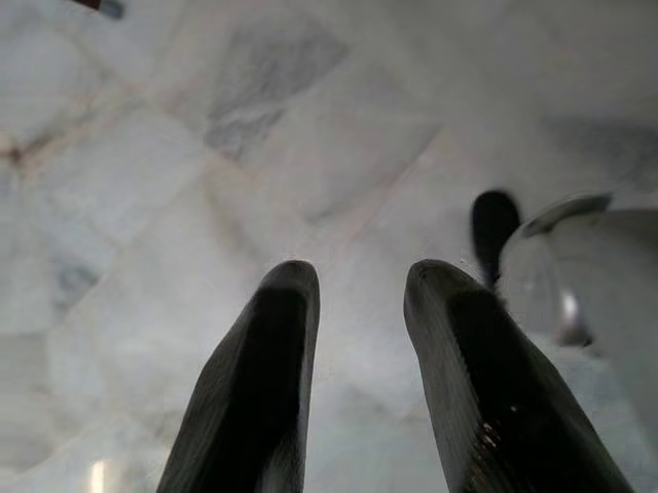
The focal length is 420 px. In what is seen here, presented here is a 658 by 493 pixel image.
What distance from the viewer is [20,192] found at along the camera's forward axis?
78.2 cm

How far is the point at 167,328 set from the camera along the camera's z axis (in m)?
0.725

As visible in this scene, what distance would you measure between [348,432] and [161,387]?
338 millimetres

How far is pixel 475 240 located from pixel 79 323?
714mm

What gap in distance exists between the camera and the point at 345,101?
649 mm

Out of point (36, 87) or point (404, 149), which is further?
point (36, 87)

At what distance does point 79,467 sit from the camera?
79.9 centimetres

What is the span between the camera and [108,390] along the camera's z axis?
76.7 centimetres

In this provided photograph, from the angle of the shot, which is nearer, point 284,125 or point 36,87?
point 284,125

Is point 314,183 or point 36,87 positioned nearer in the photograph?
point 314,183

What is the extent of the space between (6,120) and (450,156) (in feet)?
2.714

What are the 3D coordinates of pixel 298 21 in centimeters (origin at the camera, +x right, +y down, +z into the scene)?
(-5.2, -35.4, 65.6)

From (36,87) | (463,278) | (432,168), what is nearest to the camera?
(463,278)

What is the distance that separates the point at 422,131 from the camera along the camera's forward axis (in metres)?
0.633

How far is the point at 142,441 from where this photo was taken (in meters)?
0.757

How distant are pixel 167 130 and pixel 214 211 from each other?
0.525ft

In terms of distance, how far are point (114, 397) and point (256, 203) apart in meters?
0.455

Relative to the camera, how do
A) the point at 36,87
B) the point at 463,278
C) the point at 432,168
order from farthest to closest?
1. the point at 36,87
2. the point at 432,168
3. the point at 463,278

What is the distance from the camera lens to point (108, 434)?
776 mm

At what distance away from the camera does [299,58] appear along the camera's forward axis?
0.658 meters

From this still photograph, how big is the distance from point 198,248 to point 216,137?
18.6 centimetres

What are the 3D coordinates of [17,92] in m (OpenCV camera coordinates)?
(-0.601, -0.293, 0.797)

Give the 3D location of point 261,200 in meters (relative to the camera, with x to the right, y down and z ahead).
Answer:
(-0.114, -0.072, 0.677)
